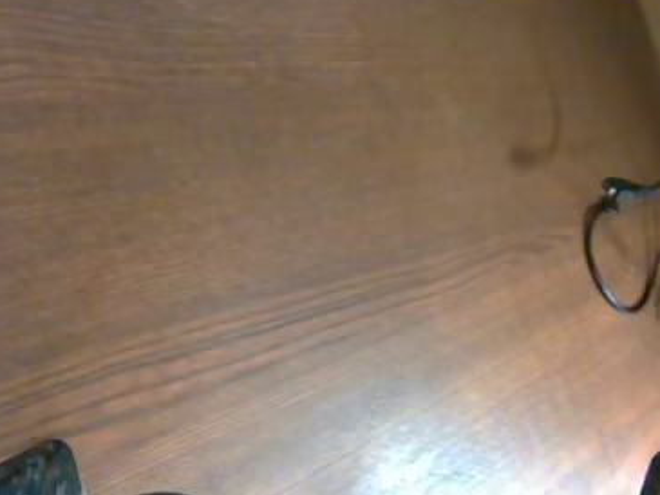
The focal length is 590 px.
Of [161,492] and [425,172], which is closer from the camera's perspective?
[161,492]

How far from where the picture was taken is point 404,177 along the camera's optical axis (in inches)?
17.35

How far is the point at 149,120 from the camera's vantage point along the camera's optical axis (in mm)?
334

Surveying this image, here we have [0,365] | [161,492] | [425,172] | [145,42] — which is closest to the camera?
[0,365]

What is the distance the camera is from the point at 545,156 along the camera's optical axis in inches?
22.14

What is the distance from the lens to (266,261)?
1.168ft

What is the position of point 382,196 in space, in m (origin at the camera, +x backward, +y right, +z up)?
(-0.424, 0.039, 0.037)

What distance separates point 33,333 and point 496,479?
33.1 centimetres

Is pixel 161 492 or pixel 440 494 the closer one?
pixel 161 492

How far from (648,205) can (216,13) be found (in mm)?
551

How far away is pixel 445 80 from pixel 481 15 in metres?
0.104

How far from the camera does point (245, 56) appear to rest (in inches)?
14.99

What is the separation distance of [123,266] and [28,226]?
0.047 metres

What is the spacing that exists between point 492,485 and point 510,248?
19.6cm

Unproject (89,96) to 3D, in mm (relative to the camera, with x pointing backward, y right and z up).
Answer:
(-317, -124, 78)

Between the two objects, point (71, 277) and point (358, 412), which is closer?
point (71, 277)

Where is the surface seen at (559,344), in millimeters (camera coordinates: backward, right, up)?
(-512, 207, -87)

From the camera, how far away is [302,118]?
1.304 ft

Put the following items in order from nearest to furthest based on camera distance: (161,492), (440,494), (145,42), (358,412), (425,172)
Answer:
(161,492)
(145,42)
(358,412)
(440,494)
(425,172)

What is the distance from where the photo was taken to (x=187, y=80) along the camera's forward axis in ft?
1.157

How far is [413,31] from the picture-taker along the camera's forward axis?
485 millimetres

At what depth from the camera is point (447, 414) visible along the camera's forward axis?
414 millimetres

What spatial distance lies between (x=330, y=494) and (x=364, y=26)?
0.334 m
